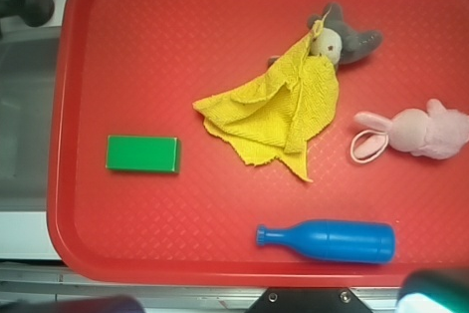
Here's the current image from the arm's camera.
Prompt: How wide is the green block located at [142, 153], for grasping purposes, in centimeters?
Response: 2.9 centimeters

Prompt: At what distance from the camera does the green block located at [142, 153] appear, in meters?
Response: 0.271 meters

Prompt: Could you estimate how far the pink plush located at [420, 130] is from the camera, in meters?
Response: 0.258 meters

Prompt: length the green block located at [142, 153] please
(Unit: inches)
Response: 2.4 inches

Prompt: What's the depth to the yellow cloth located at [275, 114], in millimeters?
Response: 268 millimeters

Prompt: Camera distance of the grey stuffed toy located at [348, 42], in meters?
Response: 0.258 meters

